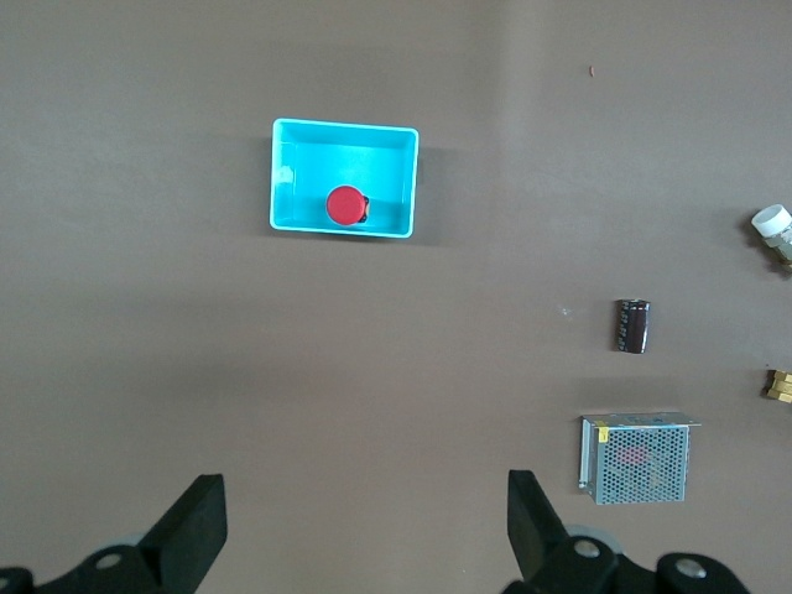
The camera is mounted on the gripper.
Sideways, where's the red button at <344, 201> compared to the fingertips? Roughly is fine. 4 centimetres left
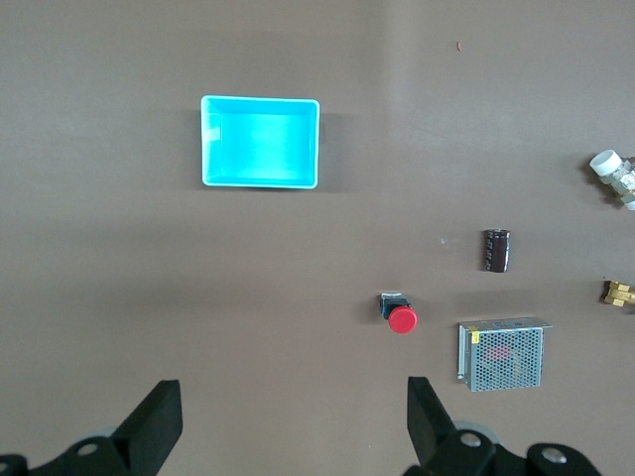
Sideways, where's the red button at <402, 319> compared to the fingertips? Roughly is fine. 12 centimetres right
